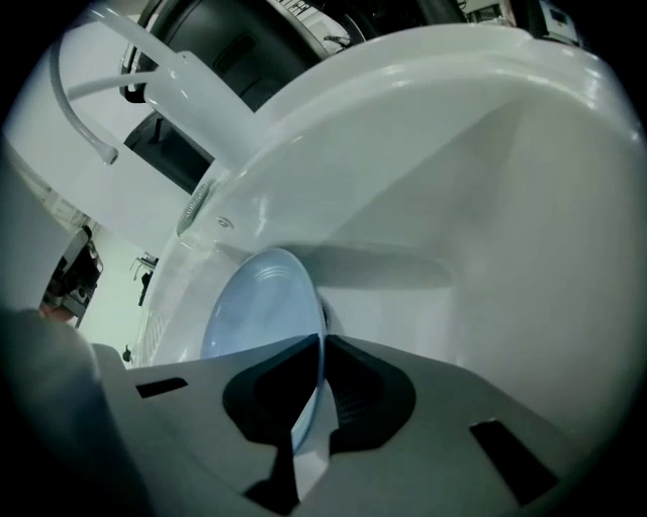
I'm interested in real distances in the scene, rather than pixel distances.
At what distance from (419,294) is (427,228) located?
2.69 inches

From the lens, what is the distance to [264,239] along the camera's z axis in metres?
0.19

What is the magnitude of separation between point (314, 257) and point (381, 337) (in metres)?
0.11

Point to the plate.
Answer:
(253, 309)

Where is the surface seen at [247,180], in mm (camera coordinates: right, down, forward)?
(-64, -64, 110)

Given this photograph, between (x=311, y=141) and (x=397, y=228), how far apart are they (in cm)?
8.0

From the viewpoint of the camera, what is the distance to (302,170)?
90 millimetres

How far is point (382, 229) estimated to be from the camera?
4.36 inches

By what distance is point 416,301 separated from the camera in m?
0.13

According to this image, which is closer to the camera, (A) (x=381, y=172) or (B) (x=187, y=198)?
(A) (x=381, y=172)

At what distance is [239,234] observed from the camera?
202mm

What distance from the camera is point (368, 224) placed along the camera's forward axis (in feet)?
0.37

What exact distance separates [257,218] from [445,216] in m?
0.17

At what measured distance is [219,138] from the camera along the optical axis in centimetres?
9.3

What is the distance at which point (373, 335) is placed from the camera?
0.473 feet

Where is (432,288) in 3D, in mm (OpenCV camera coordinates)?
(97, 28, 121)

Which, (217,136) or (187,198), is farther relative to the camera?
(187,198)
